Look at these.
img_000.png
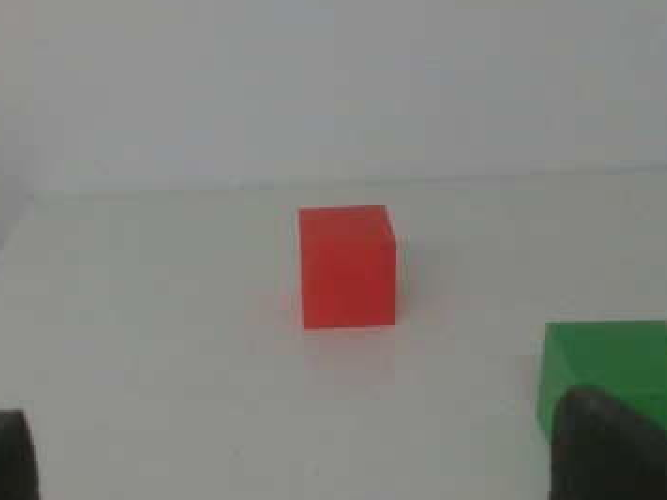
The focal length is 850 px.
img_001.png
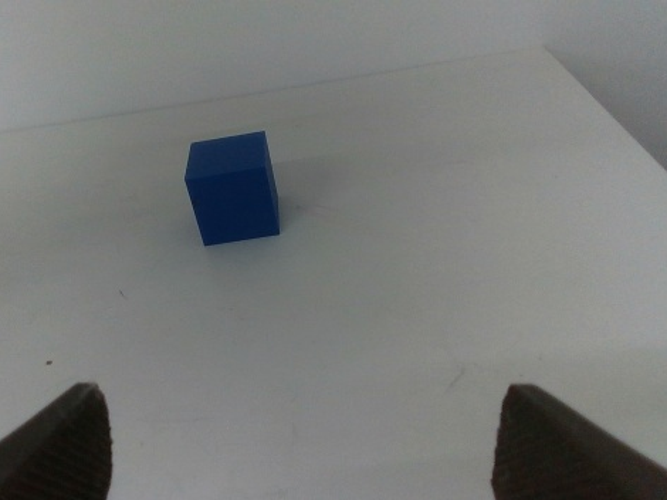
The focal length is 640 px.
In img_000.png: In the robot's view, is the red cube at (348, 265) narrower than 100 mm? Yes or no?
Yes
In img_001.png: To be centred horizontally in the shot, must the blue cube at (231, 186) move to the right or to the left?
Right
